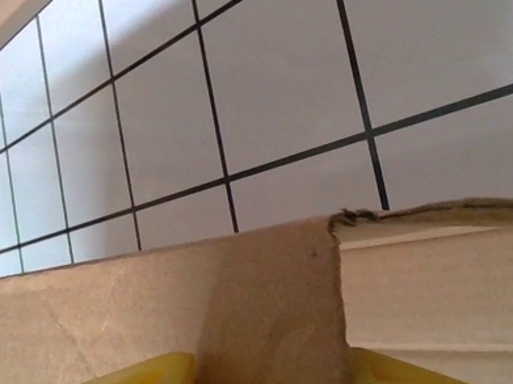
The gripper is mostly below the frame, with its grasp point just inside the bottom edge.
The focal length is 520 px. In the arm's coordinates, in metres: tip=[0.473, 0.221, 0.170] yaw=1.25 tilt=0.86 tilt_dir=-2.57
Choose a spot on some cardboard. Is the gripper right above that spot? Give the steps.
Cardboard: pixel (490, 292)
Where the gripper would land: (266, 377)
Error right in the image ~ -0.014 m (measured in the arm's xy plane; from this camera angle, the point appears right of the landing spot)
Error up in the image ~ -0.009 m (measured in the arm's xy plane; from this camera angle, the point appears above the landing spot)
Image right, in the arm's axes = (cos(yaw), sin(yaw)) = (cos(1.25), sin(1.25)) = (0.315, 0.949)
Image up, in the arm's axes = (-sin(yaw), cos(yaw)) = (-0.949, 0.315)
Move = error right * image right + error up * image up = -0.014 * (0.315, 0.949) + (-0.009) * (-0.949, 0.315) = (0.004, -0.016) m
New position = tip + move = (0.473, 0.221) + (0.004, -0.016) = (0.477, 0.205) m
Distance to move = sqrt(0.004**2 + (-0.016)**2) = 0.016 m
Lined up (within 0.02 m)? 0.016 < 0.02, so yes
